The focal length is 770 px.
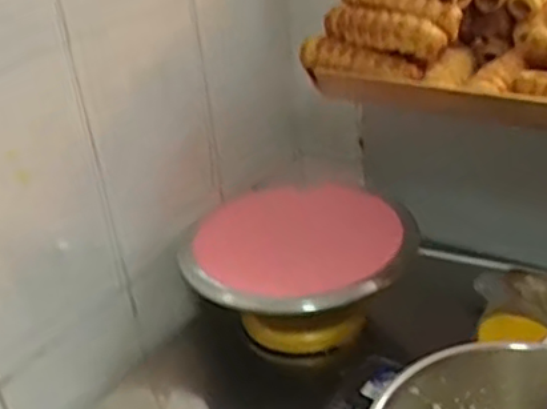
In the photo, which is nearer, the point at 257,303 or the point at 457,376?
the point at 457,376

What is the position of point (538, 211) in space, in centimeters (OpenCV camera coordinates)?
(34.1, 0.8, 97.2)

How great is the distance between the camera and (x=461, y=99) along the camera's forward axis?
86.8cm

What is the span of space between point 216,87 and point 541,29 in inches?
15.87

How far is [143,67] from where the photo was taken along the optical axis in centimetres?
88.8

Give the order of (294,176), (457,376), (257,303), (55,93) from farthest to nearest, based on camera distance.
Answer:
(294,176), (257,303), (55,93), (457,376)

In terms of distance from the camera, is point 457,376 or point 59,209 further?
point 59,209

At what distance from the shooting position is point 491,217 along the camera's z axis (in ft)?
3.396

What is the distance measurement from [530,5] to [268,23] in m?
0.377

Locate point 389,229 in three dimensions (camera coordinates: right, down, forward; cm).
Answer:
(14.1, 3.1, 92.7)

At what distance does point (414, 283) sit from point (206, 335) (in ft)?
0.988

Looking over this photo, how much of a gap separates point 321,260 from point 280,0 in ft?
1.221

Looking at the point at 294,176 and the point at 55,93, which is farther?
the point at 294,176

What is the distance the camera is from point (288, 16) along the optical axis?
42.44 inches

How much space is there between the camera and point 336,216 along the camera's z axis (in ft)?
3.097

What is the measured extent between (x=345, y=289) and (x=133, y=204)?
275 mm

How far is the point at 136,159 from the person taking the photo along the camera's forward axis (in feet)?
2.985

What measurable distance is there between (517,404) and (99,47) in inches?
21.50

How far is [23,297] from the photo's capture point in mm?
815

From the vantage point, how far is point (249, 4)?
3.514 feet

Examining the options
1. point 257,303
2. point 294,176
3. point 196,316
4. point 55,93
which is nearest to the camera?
point 55,93

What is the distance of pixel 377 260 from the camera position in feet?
3.098

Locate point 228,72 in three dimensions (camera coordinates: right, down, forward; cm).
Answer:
(-5.8, -17.1, 100.8)
